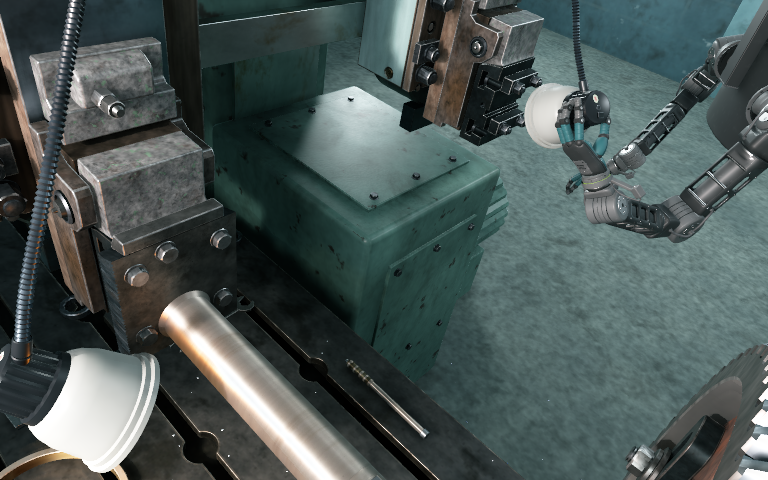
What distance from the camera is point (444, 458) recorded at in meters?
1.10

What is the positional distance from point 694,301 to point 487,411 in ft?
4.85

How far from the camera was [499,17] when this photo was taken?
125.7 cm

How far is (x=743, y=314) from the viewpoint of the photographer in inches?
113.57

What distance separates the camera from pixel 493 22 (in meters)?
1.25

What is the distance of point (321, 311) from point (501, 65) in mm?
725

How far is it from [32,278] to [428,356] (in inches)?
67.26

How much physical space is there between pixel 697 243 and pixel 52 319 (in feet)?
11.13

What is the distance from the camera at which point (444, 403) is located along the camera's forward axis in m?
2.16

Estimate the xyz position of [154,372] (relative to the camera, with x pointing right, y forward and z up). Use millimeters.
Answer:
(-287, 688, -166)

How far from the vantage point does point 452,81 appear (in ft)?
4.46

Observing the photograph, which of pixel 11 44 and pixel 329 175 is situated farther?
pixel 329 175

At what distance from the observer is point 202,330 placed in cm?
79.5

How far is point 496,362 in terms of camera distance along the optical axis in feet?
7.75

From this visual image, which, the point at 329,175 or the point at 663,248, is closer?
the point at 329,175

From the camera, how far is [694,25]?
209.85 inches

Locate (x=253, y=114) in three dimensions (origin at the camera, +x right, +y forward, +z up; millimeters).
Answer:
(-401, 1689, 385)

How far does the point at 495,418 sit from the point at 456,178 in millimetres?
1060

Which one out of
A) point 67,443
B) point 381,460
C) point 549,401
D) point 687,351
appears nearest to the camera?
point 67,443

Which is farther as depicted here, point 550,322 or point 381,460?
point 550,322

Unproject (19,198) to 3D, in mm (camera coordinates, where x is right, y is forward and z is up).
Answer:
(-503, 759, 57)

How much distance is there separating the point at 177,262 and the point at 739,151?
4.263 ft

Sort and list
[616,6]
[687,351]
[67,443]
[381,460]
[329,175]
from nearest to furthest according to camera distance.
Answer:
[67,443], [381,460], [329,175], [687,351], [616,6]
